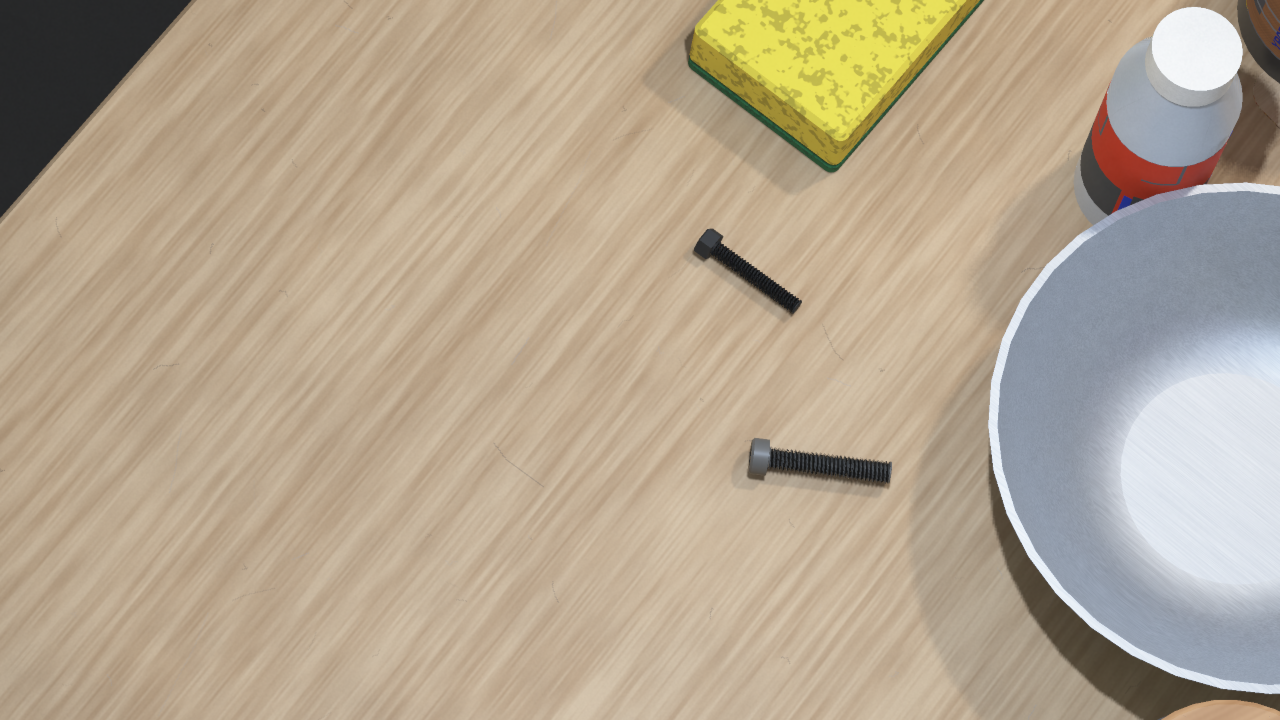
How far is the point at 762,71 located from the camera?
1618mm

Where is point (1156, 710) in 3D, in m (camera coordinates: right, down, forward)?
(0.173, 0.118, 1.580)

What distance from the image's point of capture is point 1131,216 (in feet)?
5.215

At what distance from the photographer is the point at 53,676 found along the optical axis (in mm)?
1555

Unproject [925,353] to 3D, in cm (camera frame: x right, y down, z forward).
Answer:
(9.8, -0.2, 161.9)

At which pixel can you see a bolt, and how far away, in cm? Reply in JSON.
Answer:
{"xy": [744, 269], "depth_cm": 161.8}

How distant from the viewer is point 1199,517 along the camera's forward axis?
1.601m

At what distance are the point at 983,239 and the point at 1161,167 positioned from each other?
3.32 inches

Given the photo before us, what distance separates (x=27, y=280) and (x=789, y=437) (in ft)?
0.870

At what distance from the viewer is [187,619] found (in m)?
1.565

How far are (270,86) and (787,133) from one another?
0.181m

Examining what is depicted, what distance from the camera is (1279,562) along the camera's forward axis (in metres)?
1.597

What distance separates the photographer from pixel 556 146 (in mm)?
1636

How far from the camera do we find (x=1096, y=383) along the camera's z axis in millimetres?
1609

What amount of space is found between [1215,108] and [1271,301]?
95 millimetres
